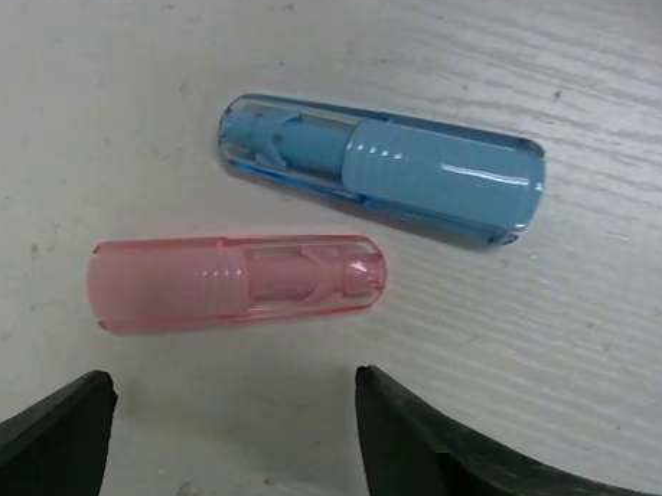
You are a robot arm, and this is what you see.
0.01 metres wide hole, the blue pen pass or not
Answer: No
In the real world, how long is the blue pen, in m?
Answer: 0.086 metres
